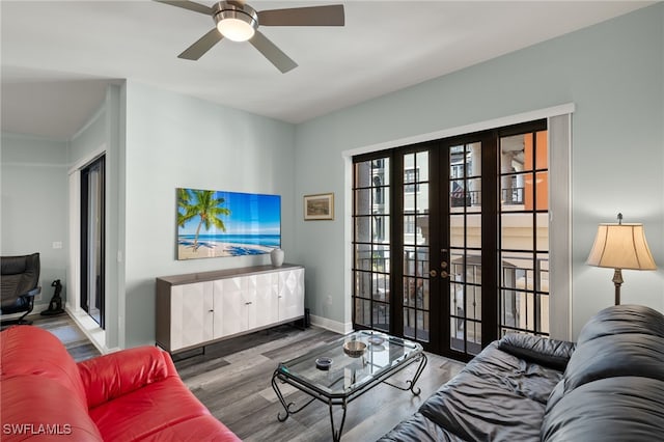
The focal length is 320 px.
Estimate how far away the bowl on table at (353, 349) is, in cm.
250.6
